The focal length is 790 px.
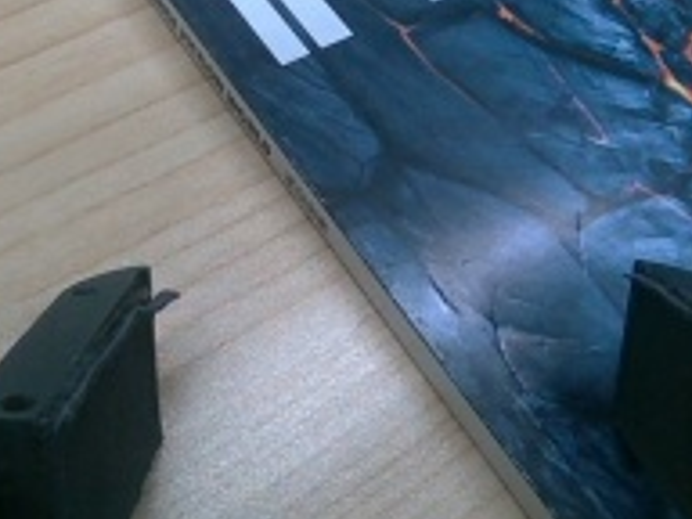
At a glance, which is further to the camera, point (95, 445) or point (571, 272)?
point (571, 272)

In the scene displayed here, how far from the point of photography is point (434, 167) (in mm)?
124

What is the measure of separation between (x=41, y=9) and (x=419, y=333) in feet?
0.30

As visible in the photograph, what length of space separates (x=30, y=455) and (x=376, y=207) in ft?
0.23

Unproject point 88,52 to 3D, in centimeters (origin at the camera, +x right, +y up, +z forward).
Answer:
(-4.5, 3.6, 13.6)

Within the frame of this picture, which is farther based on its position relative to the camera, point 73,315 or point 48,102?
point 48,102

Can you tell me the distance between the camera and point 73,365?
6.9 centimetres

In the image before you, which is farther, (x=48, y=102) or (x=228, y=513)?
(x=48, y=102)

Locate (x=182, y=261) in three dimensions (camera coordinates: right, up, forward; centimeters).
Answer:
(-2.5, 0.0, 11.8)

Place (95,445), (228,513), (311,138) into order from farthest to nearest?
(311,138)
(228,513)
(95,445)

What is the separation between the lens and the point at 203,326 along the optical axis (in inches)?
4.45

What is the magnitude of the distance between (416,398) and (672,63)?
0.08 m

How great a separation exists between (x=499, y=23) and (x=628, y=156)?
3.3cm

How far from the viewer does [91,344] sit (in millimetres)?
73

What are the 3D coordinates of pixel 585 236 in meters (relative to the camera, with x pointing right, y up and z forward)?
(0.036, 0.003, 0.121)

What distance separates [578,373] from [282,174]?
54 millimetres

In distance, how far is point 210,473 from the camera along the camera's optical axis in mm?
103

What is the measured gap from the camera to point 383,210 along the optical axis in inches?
4.67

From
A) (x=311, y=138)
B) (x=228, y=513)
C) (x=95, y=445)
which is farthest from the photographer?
(x=311, y=138)

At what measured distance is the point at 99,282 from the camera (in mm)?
86

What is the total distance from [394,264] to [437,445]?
2.6cm

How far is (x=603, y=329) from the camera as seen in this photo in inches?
4.48

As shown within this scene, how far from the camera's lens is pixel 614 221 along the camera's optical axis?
123mm
